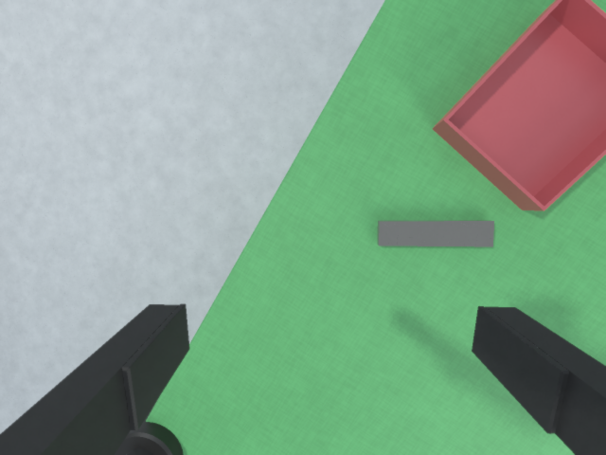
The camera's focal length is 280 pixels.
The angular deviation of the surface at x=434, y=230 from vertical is 90 degrees.
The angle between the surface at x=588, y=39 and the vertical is 1 degree.
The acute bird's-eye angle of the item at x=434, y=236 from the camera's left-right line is 1 degree.
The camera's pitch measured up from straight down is 8 degrees.
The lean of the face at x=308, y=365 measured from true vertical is 90 degrees.
